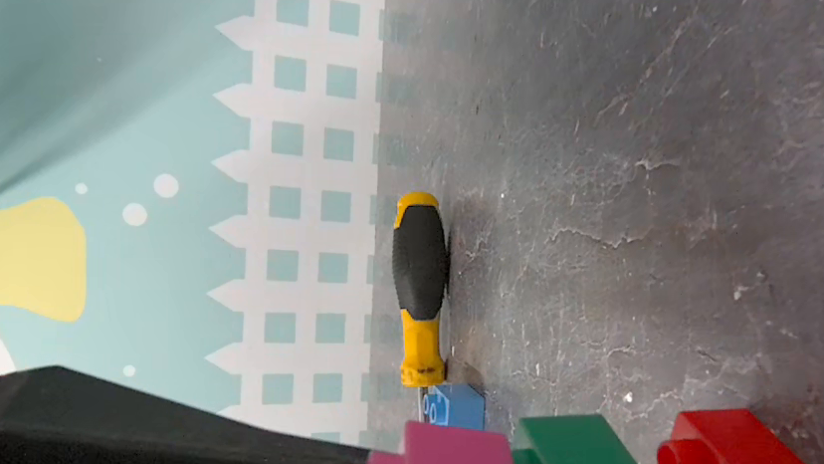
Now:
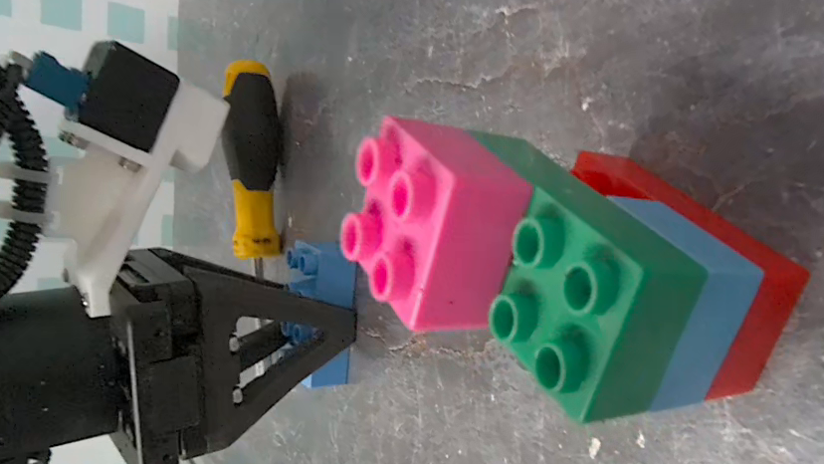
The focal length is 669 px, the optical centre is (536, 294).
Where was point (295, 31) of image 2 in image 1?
[460, 160]
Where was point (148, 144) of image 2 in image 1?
moved
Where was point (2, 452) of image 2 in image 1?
moved
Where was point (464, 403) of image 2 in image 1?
out of view
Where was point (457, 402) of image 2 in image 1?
out of view
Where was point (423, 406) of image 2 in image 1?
out of view
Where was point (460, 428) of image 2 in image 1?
out of view
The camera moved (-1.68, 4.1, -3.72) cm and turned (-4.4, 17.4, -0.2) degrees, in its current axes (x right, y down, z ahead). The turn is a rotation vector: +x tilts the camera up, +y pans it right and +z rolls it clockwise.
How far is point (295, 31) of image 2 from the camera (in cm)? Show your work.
In image 1: (460, 160)
Lens distortion: small, but non-square pixels can throw off triangulation
Estimated depth ≈ 38.5 cm
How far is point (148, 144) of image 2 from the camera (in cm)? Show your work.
In image 1: it moved, so can't triangulate
Estimated depth ≈ 25.5 cm
